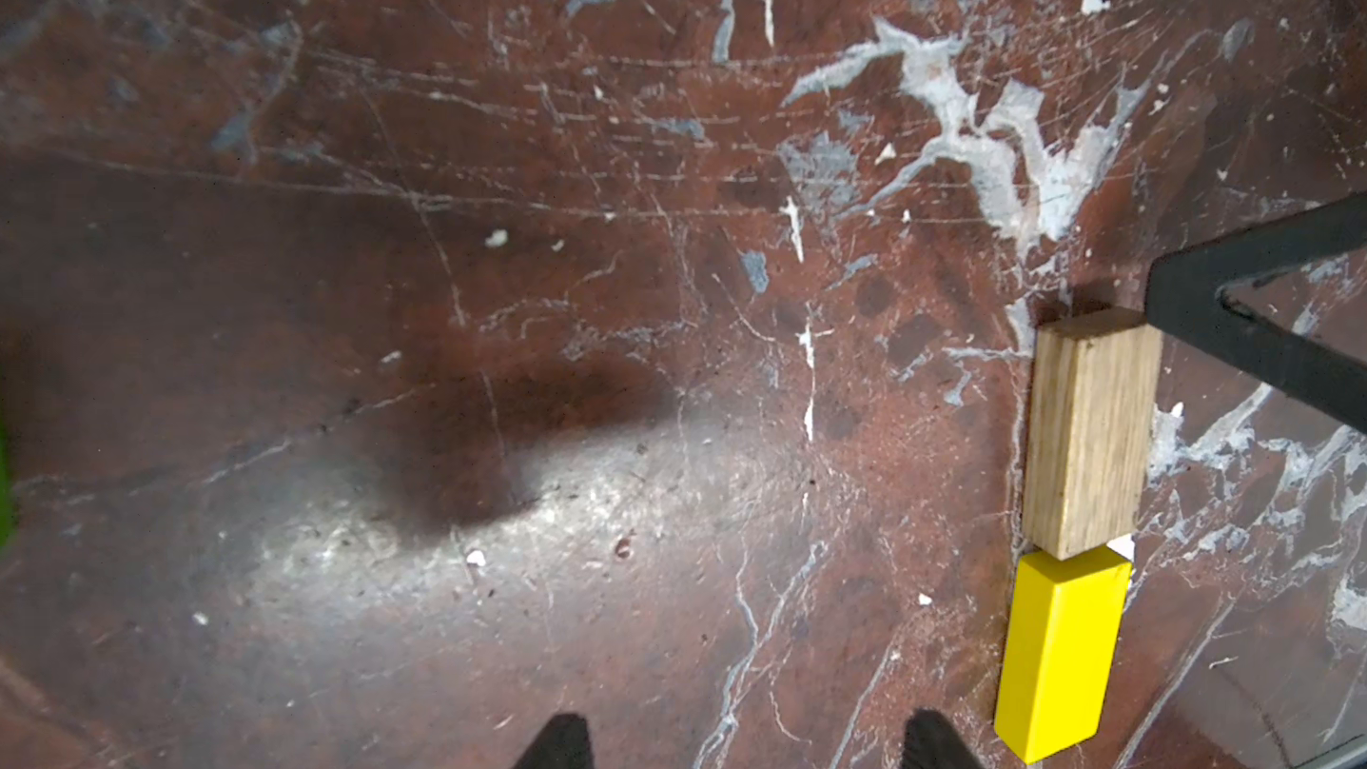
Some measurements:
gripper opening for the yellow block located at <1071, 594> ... 3.3 cm
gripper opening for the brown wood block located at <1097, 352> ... 3.3 cm
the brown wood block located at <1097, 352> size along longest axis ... 6.2 cm
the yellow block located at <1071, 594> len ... 6.3 cm
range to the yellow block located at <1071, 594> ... 18.0 cm
